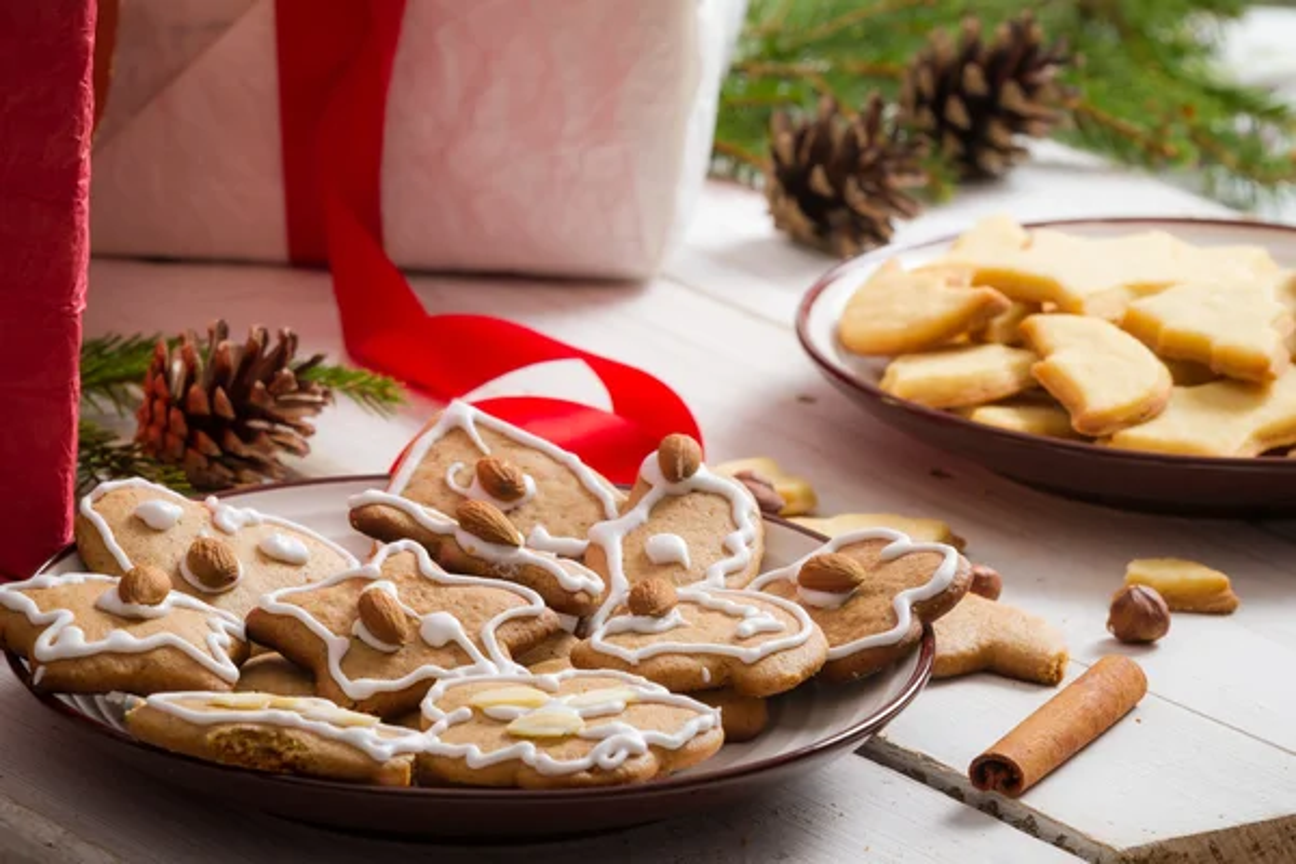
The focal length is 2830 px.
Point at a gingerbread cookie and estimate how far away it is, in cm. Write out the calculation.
Pixel: (398, 629)
Edges: (251, 636), (556, 621)
Size in pixels = sqrt((556 - 251)**2 + (636 - 621)**2) = 305 px
Actual size ~ 7.0 cm
Distance from the camera = focal length * actual size / size in pixels = 2830 * 7.0 / 305 = 65.0 cm
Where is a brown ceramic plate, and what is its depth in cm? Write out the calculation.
Pixel: (515, 808)
Edges: (16, 672), (878, 731)
Size in pixels = sqrt((878 - 16)**2 + (731 - 672)**2) = 864 px
Actual size ~ 18.5 cm
Distance from the camera = focal length * actual size / size in pixels = 2830 * 18.5 / 864 = 60.6 cm
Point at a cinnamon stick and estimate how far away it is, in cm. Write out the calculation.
Pixel: (1061, 726)
Edges: (977, 787), (1139, 668)
Size in pixels = sqrt((1139 - 977)**2 + (787 - 668)**2) = 201 px
Actual size ~ 4.9 cm
Distance from the camera = focal length * actual size / size in pixels = 2830 * 4.9 / 201 = 69.0 cm
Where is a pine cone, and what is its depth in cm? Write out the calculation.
Pixel: (227, 407)
Edges: (137, 420), (329, 392)
Size in pixels = sqrt((329 - 137)**2 + (420 - 392)**2) = 194 px
Actual size ~ 5.6 cm
Distance from the camera = focal length * actual size / size in pixels = 2830 * 5.6 / 194 = 81.7 cm
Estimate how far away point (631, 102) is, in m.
0.96
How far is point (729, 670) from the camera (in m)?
0.64
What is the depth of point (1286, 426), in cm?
81.0
